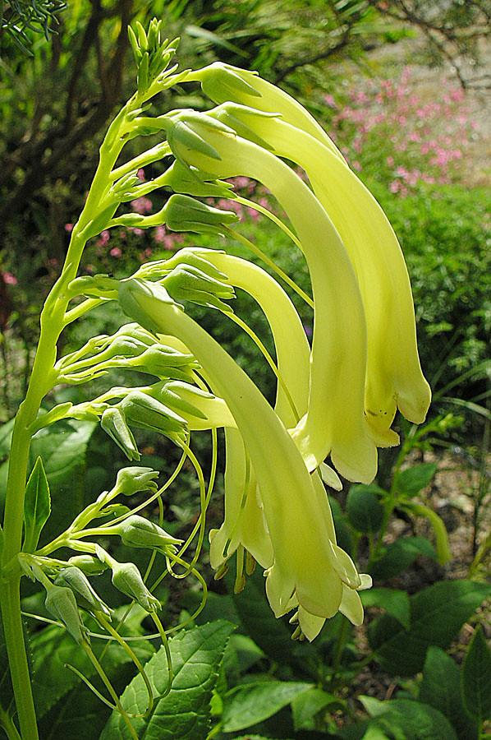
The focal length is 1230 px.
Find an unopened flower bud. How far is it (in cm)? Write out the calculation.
Location: (145, 534)
Endpoints: (117, 524), (180, 543)
Span in pixels = √((180 - 117)² + (543 - 524)²) = 66 px
True span ≈ 1.3 cm
Distance from the camera = focal length · true span / span in pixels = 1230 · 1.3 / 66 = 24.2 cm
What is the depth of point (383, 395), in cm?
24.2
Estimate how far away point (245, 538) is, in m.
0.252
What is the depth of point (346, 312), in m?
0.232
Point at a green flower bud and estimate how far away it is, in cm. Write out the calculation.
Location: (196, 215)
Endpoints: (165, 210), (237, 220)
Span in pixels = √((237 - 165)² + (220 - 210)²) = 73 px
True span ≈ 1.4 cm
Distance from the camera = focal length · true span / span in pixels = 1230 · 1.4 / 73 = 23.6 cm
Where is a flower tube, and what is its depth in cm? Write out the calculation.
Location: (327, 289)
Endpoints: (202, 115), (373, 477)
Span in pixels = √((373 - 202)² + (477 - 115)²) = 400 px
True span ≈ 7.6 cm
Distance from the camera = focal length · true span / span in pixels = 1230 · 7.6 / 400 = 23.4 cm
